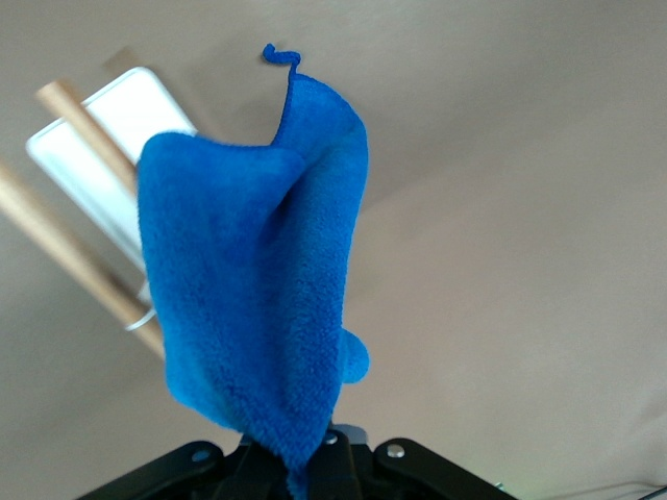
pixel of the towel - (251,270)
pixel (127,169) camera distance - 22.5 centimeters
